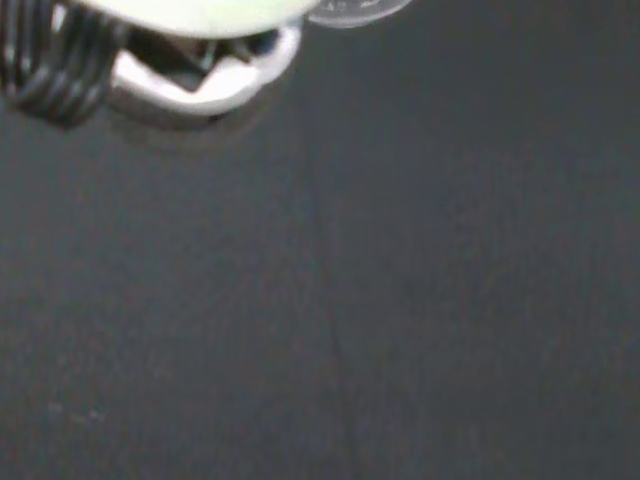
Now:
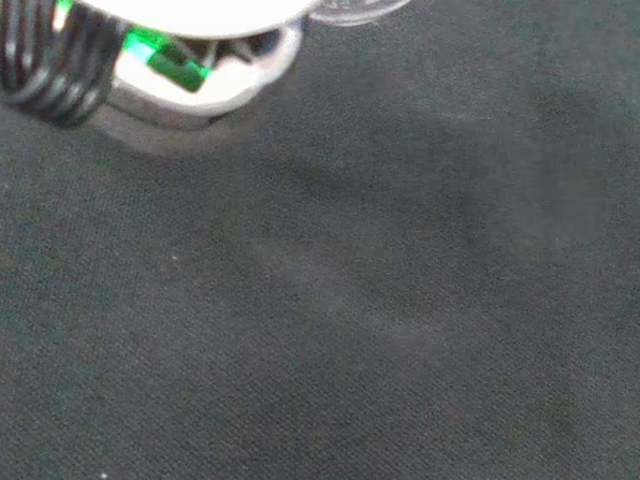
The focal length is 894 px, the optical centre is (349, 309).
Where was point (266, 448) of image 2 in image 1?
[221, 358]
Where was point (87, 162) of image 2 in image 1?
[127, 257]
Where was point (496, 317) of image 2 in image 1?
[309, 302]
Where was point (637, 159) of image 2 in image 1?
[363, 233]
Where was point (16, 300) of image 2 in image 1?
[110, 313]
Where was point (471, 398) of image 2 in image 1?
[301, 333]
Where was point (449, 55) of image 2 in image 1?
[276, 198]
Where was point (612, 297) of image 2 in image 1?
[356, 289]
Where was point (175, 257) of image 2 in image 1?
[171, 291]
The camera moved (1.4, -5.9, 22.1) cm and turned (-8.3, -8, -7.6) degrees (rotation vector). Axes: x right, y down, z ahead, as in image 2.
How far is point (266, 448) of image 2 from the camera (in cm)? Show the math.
Same point in image 1: (221, 358)
Lens distortion: small
With the camera's turn undone = (221, 358) rotated by (8.3, 8, 7.6) degrees = (350, 220)
Parallax in y = 220 - 448 = -228 px
Pixels from centre = 220 - 309 = -89 px
Depth = (focal length * move down - pixels from centre * move ahead) / parallax = (894 * (-5.9) - (-89) * 22.1) / (-228) = (-5274.6 - (-1966.9)) / (-228) = -3307.7 / (-228) = 14.5 cm
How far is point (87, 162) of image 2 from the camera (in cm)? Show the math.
Same point in image 1: (127, 257)
Lens distortion: small
With the camera's turn undone = (127, 257) rotated by (8.3, 8, 7.6) degrees = (270, 107)
Parallax in x = 270 - 87 = 183 px
Pixels from centre = 270 - 349 = -79 px
Depth = (focal length * move right - pixels from centre * move ahead) / parallax = (894 * 1.4 - (-79) * 22.1) / 183 = (1251.6 - (-1745.9)) / 183 = 2997.5 / 183 = 16.4 cm
